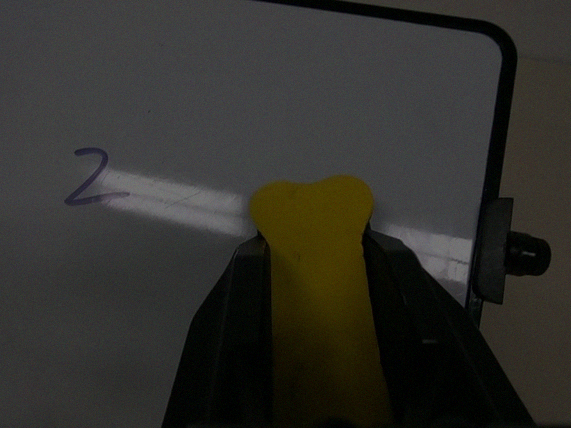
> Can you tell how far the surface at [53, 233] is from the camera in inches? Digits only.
4.6
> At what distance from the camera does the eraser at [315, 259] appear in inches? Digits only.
3.7
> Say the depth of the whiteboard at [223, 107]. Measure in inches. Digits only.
4.8
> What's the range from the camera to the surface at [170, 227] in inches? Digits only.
4.5
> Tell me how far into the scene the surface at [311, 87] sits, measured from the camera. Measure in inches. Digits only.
4.8
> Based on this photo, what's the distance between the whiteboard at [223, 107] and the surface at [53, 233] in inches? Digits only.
2.8
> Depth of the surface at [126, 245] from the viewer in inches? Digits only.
4.5
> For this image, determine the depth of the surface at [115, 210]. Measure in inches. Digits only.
4.6
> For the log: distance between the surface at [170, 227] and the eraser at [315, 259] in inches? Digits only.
2.0
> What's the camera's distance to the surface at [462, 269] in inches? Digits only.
4.1
